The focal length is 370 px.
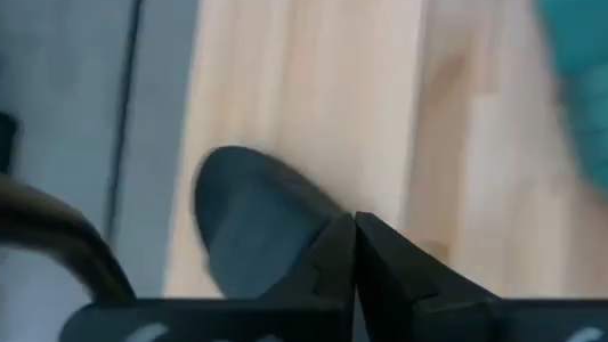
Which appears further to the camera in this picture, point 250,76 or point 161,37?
point 161,37

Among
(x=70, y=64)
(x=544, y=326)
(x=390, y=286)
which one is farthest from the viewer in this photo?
(x=70, y=64)

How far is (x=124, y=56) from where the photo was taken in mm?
1849

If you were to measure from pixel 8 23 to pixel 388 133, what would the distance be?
2.966m

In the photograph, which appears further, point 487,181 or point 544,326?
point 487,181

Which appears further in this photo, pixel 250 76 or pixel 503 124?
pixel 503 124

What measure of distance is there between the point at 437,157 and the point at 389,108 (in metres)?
0.151

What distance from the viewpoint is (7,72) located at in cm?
232.0

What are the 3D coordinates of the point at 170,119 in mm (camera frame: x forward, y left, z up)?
(1689, 599, 235)

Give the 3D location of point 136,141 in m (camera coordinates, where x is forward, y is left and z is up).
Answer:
(1.783, 0.793, 0.139)

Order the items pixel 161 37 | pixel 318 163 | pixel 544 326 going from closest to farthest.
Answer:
1. pixel 544 326
2. pixel 318 163
3. pixel 161 37

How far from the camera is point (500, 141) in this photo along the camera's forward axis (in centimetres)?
33.7

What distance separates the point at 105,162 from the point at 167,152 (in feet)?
1.383

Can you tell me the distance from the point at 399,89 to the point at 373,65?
2.5 centimetres

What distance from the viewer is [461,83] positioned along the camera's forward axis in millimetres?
355

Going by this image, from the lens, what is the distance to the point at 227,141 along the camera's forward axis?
29.8 centimetres

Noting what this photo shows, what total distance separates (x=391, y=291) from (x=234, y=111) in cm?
25.0

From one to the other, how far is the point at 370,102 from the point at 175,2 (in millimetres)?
1758

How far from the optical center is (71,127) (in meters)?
2.015

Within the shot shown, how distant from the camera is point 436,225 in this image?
361mm

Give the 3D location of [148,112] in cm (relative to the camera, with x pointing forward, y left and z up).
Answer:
(175.3, 72.3, 27.5)

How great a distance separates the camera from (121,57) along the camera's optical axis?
6.110 ft

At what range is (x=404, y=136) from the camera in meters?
0.232
